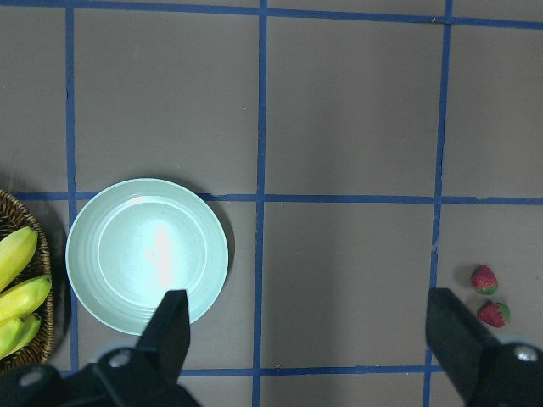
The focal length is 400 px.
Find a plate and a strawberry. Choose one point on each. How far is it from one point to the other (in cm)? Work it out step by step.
Plate: pixel (146, 239), depth ≈ 50.3 cm
Strawberry: pixel (484, 279), depth ≈ 51.9 cm
Offset across the image ≈ 44.1 cm
Depth offset = 51.9 - 50.3 = 1.6 cm
Distance = sqrt(offset across the image^2 + depth offset^2) = sqrt(44.1^2 + 1.6^2) = 44.1 cm
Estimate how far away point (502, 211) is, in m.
0.537
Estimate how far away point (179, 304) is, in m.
0.132
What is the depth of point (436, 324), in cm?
13.6
